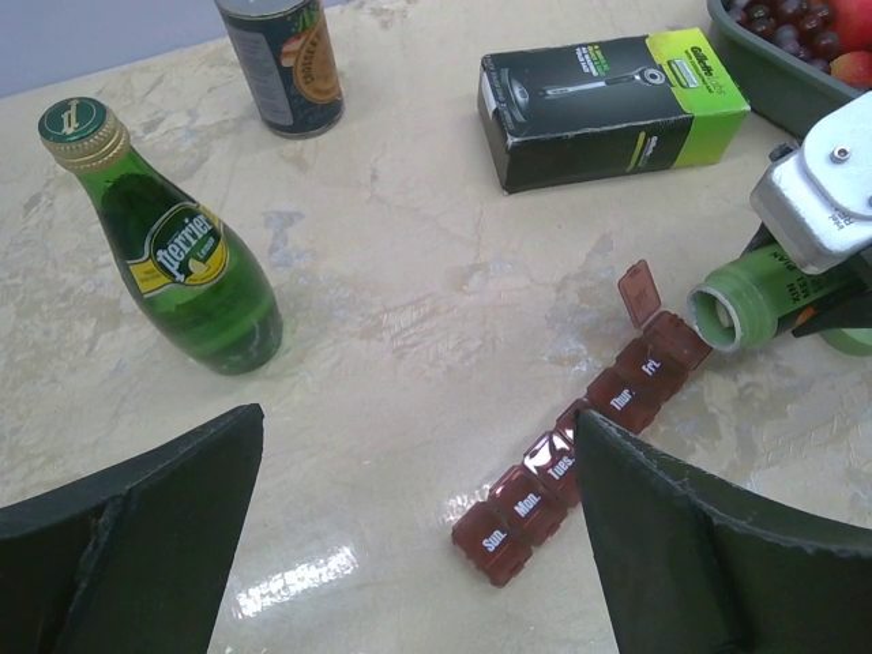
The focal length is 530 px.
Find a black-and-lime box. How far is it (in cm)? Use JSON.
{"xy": [582, 112], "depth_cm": 38.5}
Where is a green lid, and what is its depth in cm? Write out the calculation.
Location: (74, 119)
Endpoints: (40, 130), (105, 109)
Apparent size = √((105 - 40)² + (130 - 109)²) = 68 px
Real size ≈ 2.5 cm
Depth = focal length × real size / apparent size = 530 × 2.5 / 68 = 19.5 cm
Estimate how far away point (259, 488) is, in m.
0.319
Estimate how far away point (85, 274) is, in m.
0.391
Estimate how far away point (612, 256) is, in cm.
39.0
